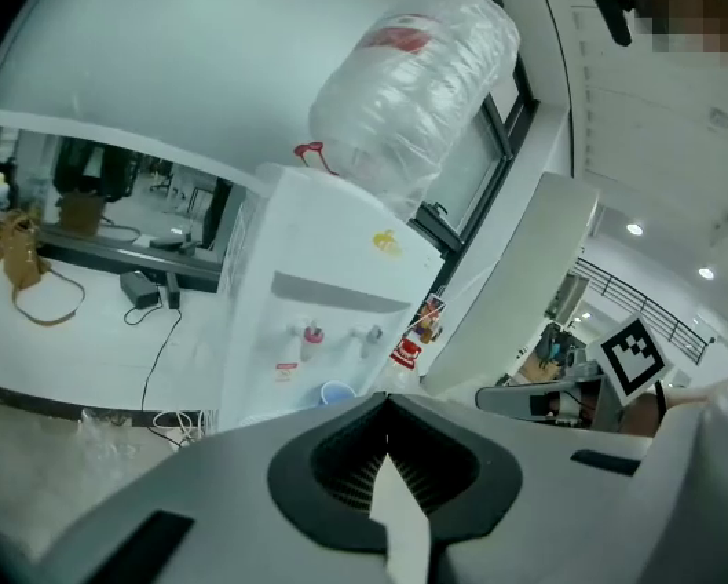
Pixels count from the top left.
Input: Measure how far pixel (457, 168) and pixel (315, 232) are from each other. I need it in millimeters. Return JSON.
Output: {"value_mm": 1331}
Input: How far from pixel (373, 287) is pixel (464, 167) (millimeters)? Return JSON.
Output: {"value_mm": 1344}
Input: What depth does the camera see pixel (373, 287) at (millimeters)? Return JSON.
Output: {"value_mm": 288}
